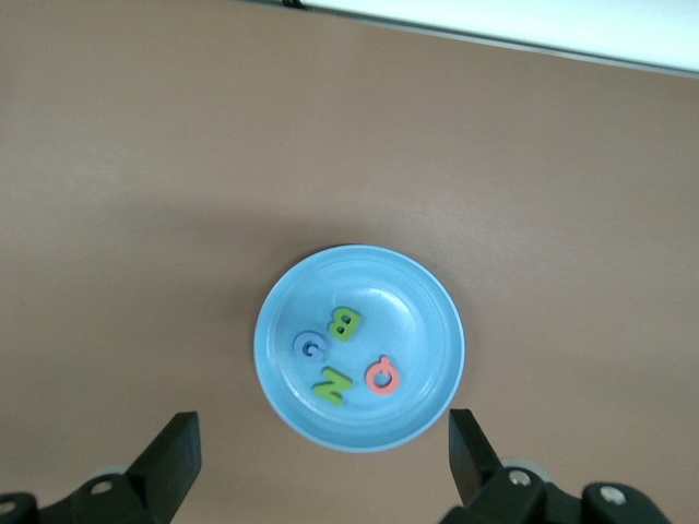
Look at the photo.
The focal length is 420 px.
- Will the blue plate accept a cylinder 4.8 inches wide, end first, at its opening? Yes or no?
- yes
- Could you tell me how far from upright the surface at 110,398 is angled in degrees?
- 90 deg
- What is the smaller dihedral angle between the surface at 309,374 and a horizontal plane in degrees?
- 6 deg
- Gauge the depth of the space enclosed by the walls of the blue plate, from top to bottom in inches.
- 0.7 inches
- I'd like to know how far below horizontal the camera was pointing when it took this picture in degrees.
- 85 deg
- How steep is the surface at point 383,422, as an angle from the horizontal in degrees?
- 21 deg
